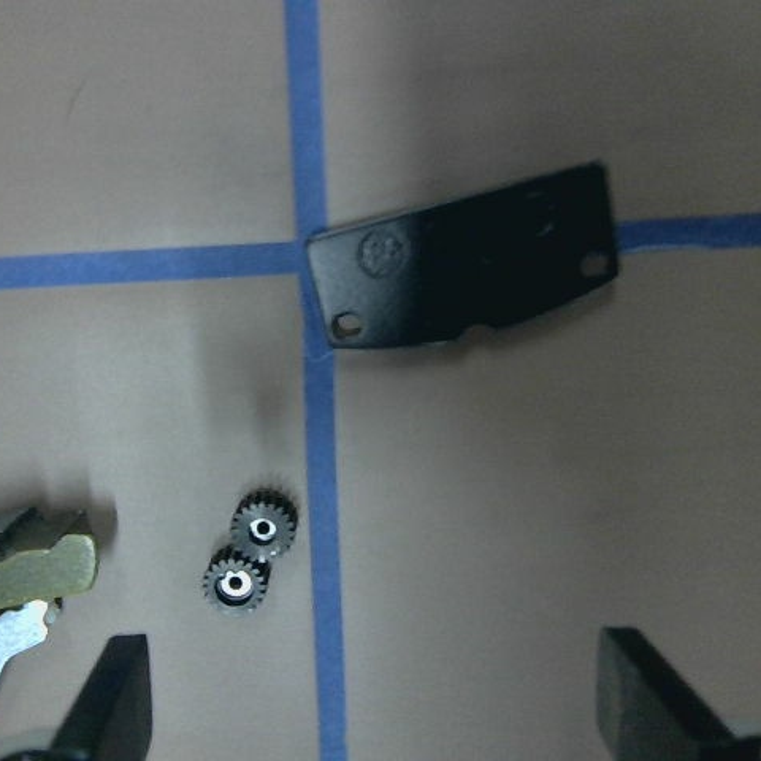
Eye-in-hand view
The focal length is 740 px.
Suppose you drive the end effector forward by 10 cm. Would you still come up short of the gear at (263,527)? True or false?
false
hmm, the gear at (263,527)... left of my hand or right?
Relative to my fingers, the gear at (263,527) is on my left.
